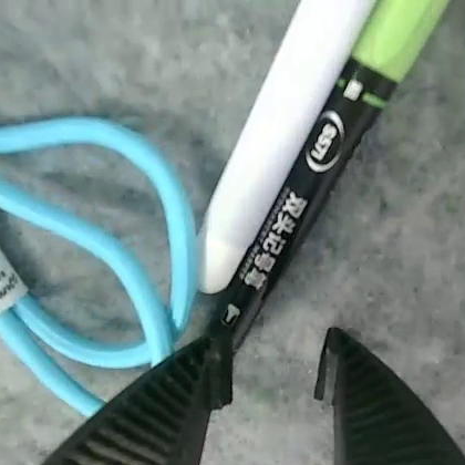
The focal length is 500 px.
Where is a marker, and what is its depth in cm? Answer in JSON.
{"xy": [323, 30], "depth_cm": 9.6}
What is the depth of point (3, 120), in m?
0.115
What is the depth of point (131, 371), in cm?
14.3
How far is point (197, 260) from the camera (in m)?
0.120
